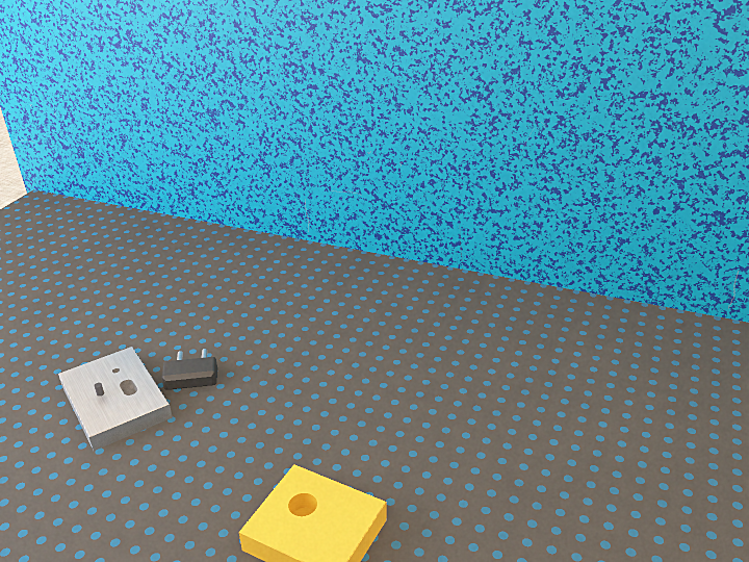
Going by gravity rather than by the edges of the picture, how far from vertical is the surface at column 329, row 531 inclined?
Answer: 90°.
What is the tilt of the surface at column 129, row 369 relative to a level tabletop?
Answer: 0°.
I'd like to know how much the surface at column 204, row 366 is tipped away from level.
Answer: 2°.
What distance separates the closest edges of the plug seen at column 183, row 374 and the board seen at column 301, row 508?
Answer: 12cm.
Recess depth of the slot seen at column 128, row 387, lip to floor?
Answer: 1cm.
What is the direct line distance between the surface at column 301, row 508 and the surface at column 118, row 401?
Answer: 17cm.
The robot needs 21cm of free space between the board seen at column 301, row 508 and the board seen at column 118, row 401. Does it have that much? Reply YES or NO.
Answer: NO.
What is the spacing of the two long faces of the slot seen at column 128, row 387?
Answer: 1cm.
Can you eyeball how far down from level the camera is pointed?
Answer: 33°.
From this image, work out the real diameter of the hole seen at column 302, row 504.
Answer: 2cm.
